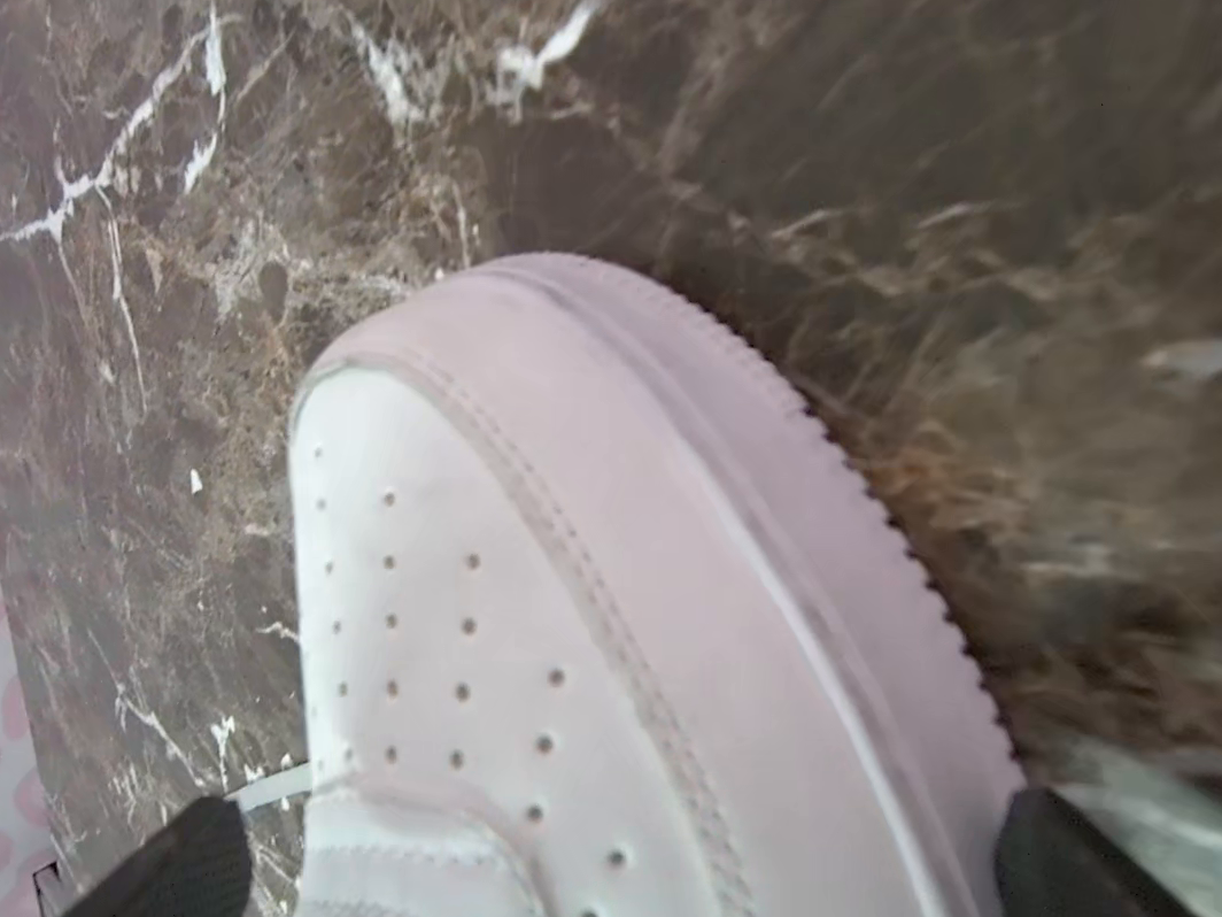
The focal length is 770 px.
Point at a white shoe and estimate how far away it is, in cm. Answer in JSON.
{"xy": [659, 741], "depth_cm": 9.2}
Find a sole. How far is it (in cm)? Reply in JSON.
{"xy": [881, 640], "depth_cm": 9.9}
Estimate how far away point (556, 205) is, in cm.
14.9
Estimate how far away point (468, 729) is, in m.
0.106
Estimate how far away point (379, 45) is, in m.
0.175
